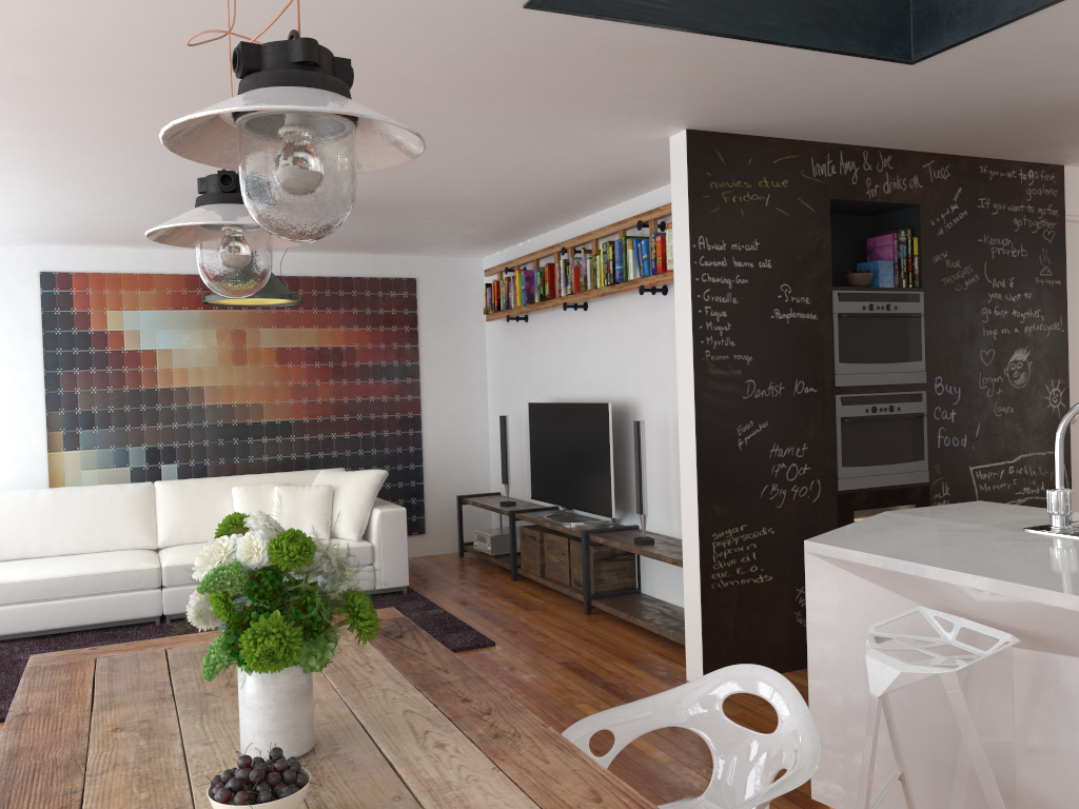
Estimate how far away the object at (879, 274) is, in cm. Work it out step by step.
Opposite edges: (856, 270), (894, 270)
Real span ~ 19.1 cm
Span in pixels = 894 - 856 = 38 px
Focal length ~ 930 px
Depth = focal length * real span / span in pixels = 930 * 19.1 / 38 = 467.4 cm
